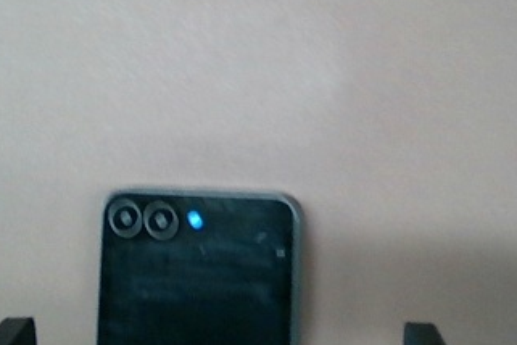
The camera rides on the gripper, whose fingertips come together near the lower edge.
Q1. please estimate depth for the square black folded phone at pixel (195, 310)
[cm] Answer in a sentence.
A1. The square black folded phone at pixel (195, 310) sits about 22.0 cm away.

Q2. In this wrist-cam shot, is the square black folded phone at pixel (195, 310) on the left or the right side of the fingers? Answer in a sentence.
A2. It's left for the square black folded phone at pixel (195, 310).

